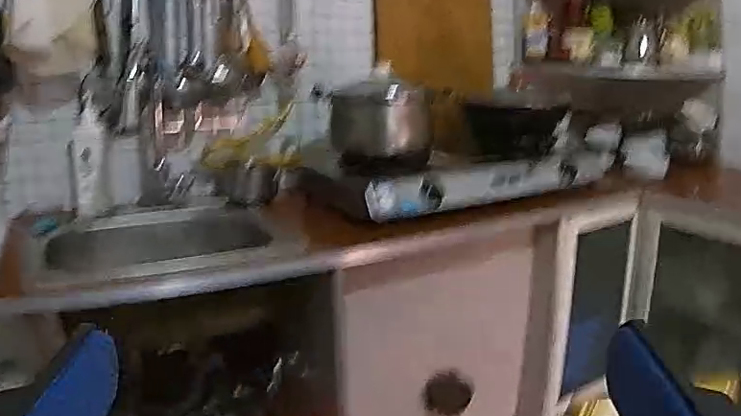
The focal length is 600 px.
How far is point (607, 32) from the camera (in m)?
1.79
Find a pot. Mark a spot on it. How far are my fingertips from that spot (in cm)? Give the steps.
Where the fingertips would meet: at (356, 317), depth ≈ 13.1 cm
Pot: at (381, 117), depth ≈ 126.8 cm
Forward = object depth - fingertip depth = 126.8 - 13.1 = 113.7 cm
Right of the fingertips ≈ 5.2 cm
Down from the fingertips ≈ -13.3 cm
Total distance = √(forward² + right² + down²) = √(113.7² + 5.2² + (-13.3)²) = 114.6 cm
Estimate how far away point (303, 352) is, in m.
1.20
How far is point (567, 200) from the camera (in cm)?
134.3
